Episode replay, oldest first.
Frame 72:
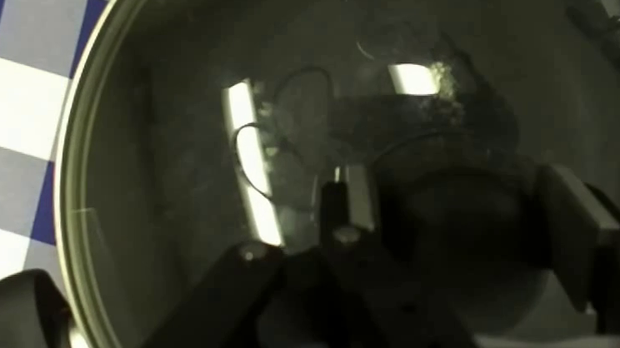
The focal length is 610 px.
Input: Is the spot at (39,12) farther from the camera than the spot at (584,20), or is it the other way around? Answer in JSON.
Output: {"value": "spot at (39,12)"}
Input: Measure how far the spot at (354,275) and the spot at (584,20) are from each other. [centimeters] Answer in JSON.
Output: {"value_cm": 13.7}
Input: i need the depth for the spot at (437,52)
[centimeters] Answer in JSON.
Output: {"value_cm": 20.4}
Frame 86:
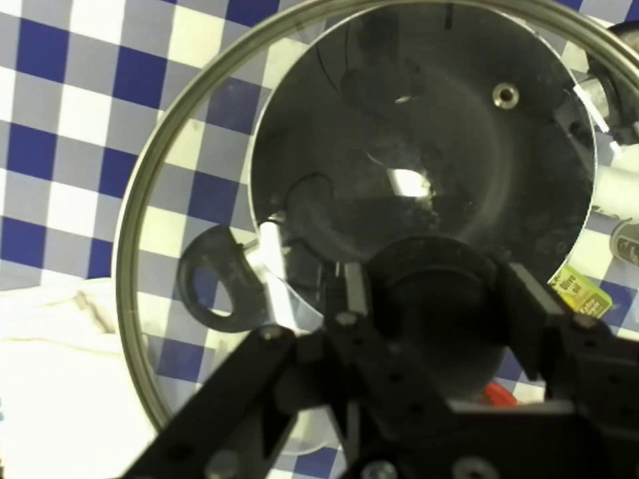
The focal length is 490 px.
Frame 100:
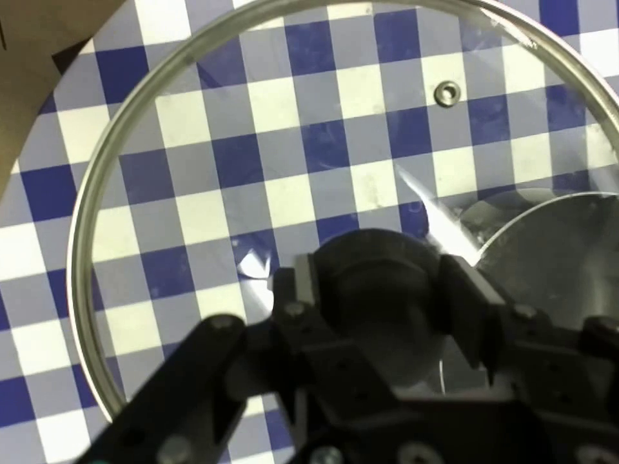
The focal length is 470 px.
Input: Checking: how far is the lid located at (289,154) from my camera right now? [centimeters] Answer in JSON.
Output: {"value_cm": 43.0}
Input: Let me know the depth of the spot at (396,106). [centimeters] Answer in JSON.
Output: {"value_cm": 44.2}
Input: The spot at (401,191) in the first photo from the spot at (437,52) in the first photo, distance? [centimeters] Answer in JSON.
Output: {"value_cm": 7.1}
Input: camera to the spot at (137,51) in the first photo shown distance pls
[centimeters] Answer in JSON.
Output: {"value_cm": 20.7}
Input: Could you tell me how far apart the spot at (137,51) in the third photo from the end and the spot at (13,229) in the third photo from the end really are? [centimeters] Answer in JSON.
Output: {"value_cm": 17.4}
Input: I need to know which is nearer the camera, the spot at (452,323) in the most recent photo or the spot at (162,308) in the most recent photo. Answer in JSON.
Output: {"value": "spot at (452,323) in the most recent photo"}
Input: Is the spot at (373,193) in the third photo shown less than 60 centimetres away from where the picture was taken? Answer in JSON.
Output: {"value": true}
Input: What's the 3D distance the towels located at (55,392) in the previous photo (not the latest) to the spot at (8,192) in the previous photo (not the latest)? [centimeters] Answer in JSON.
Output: {"value_cm": 19.1}
